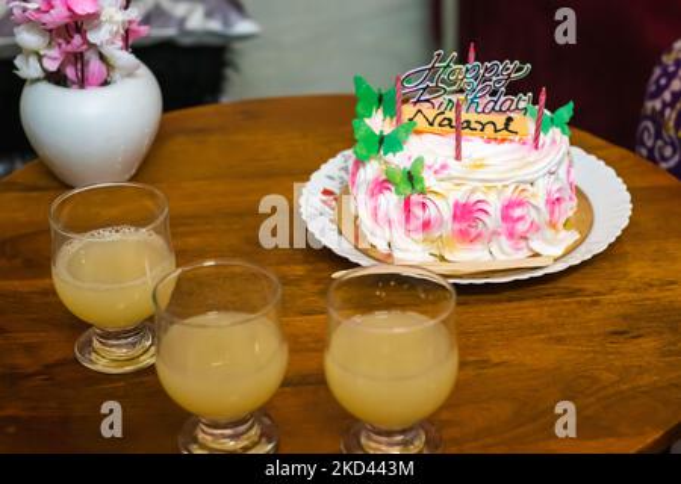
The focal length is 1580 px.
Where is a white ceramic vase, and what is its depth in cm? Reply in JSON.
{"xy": [93, 127], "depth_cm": 136.3}
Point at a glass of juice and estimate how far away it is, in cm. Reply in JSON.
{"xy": [111, 268], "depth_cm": 113.3}
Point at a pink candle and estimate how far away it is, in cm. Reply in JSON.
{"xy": [539, 117], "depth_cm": 127.3}
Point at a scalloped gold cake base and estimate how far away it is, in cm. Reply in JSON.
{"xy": [524, 265], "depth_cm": 122.2}
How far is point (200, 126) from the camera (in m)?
1.511
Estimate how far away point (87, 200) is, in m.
1.193
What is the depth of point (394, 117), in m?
1.304
